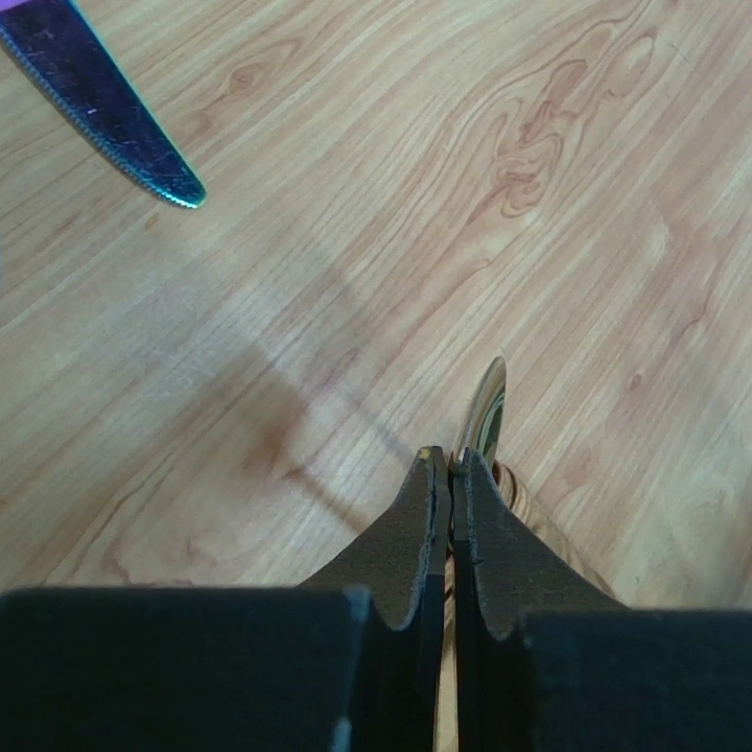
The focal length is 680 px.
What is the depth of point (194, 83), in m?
0.178
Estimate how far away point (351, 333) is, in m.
0.207
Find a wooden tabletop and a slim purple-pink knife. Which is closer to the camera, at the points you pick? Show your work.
Wooden tabletop: pixel (688, 235), depth ≈ 32.1 cm
Slim purple-pink knife: pixel (91, 95), depth ≈ 16.1 cm
Depths: 16.1 < 32.1
Closer to the camera: slim purple-pink knife
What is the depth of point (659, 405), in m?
0.306
